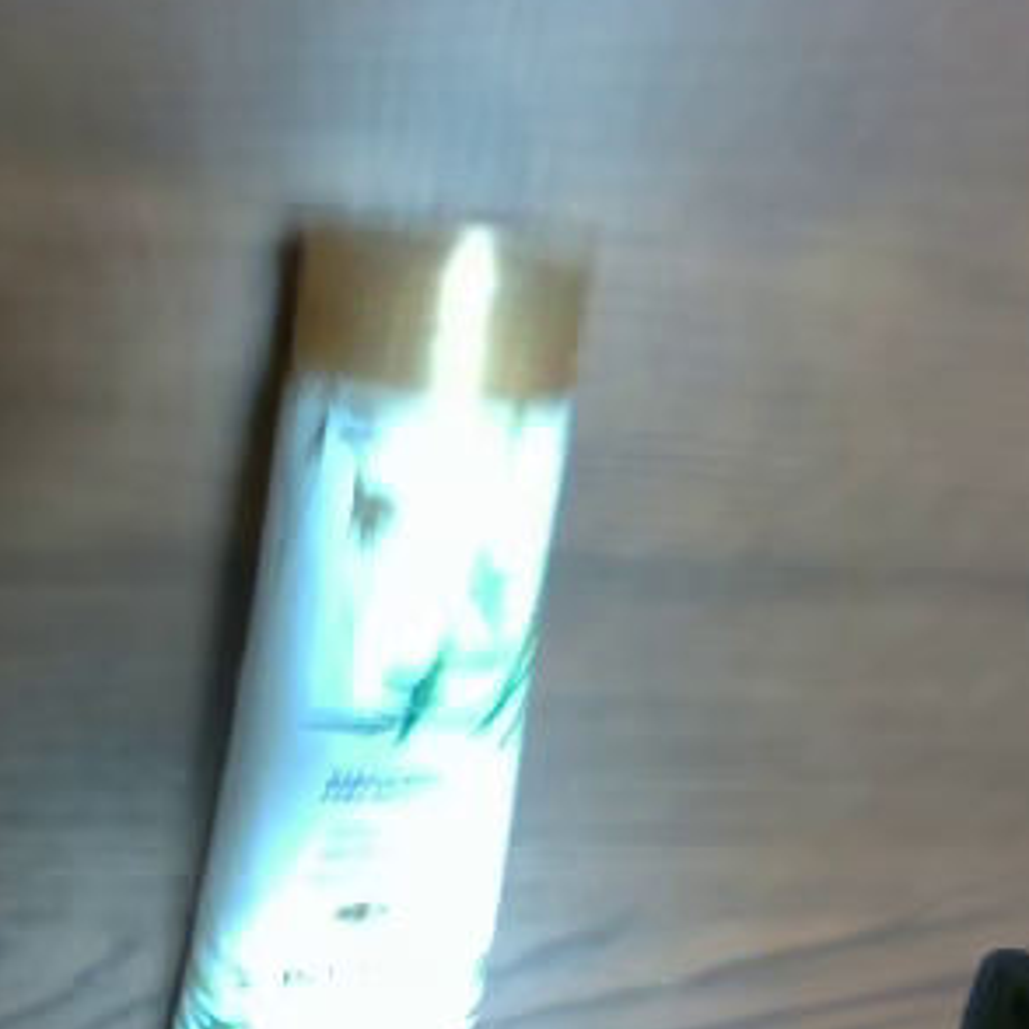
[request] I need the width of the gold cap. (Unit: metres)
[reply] Approx. 0.024 meters
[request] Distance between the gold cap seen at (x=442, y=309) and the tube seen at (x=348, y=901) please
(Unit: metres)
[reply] Approx. 0.109 meters
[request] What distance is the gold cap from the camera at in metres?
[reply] Approx. 0.166 meters
